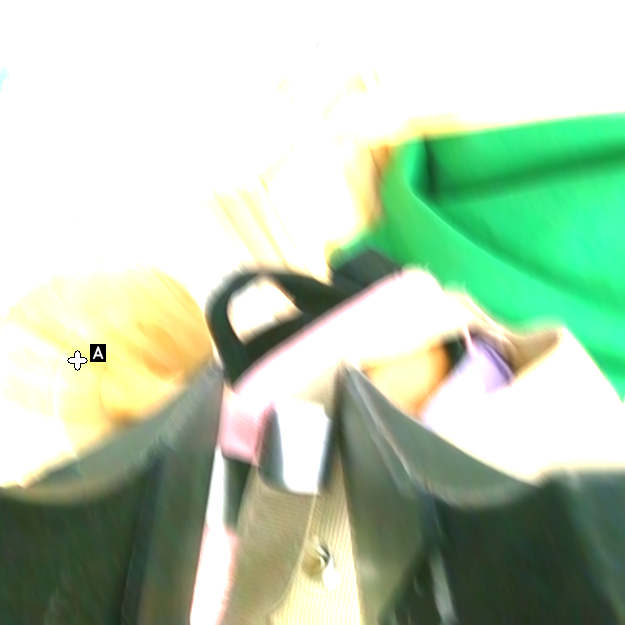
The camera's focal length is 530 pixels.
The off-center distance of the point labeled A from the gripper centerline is 10.9 centimeters left.
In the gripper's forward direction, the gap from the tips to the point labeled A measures 7.5 centimeters.
